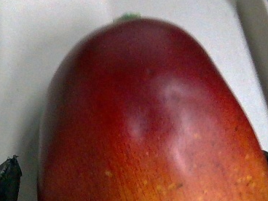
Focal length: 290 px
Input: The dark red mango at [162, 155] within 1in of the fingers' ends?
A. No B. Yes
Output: A.
